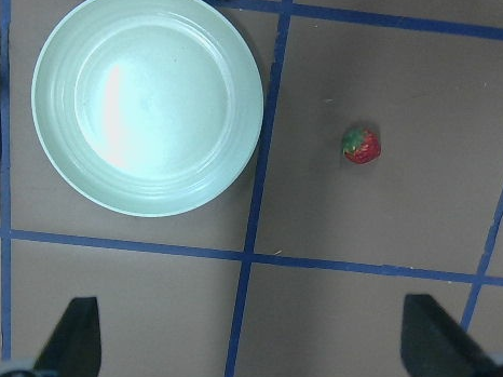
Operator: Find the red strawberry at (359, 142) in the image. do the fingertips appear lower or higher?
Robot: lower
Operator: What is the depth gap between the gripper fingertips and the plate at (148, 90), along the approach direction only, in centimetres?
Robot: 30.2
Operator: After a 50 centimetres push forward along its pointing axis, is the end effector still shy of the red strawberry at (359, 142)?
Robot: no
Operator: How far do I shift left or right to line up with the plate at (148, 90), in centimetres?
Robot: 7.6 left
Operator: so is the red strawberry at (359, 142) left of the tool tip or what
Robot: no
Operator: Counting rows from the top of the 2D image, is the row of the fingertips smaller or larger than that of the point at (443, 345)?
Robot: smaller
